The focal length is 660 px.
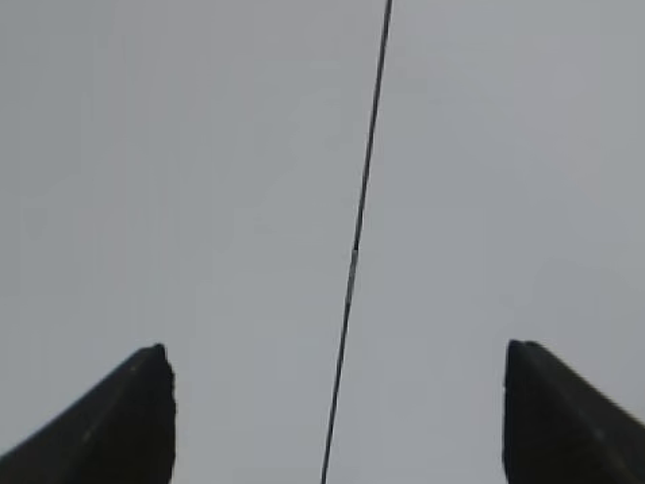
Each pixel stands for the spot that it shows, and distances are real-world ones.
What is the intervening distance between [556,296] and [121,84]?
36.5 centimetres

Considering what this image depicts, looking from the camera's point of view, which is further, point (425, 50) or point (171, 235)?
point (171, 235)

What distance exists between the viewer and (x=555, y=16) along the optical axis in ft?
1.444

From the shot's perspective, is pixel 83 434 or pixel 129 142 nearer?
pixel 83 434

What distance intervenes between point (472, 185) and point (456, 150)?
28mm

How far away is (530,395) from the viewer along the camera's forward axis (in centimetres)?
10.3

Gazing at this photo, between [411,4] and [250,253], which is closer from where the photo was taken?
[411,4]

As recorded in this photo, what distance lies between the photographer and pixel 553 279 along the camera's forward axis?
48.8 cm

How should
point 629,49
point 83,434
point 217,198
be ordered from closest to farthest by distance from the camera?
1. point 83,434
2. point 629,49
3. point 217,198

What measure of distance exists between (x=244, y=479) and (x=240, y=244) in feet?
0.715

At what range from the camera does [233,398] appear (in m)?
0.571

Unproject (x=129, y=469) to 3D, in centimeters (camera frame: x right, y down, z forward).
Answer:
(-2.8, 3.3, 9.8)

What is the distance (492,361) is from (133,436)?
45.0 cm

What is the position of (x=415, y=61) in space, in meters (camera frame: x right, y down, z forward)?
(0.065, -0.126, 0.465)

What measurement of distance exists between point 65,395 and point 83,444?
0.566 metres

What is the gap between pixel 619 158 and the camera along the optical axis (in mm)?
456

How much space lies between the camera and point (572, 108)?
1.488ft

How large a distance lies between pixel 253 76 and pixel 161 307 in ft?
0.681

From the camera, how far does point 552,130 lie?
1.509ft

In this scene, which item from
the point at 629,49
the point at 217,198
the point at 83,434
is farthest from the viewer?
the point at 217,198

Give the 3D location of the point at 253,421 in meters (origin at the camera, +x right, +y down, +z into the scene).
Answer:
(-0.059, 0.154, 0.573)

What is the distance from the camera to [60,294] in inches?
22.68

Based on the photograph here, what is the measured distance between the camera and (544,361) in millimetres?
107
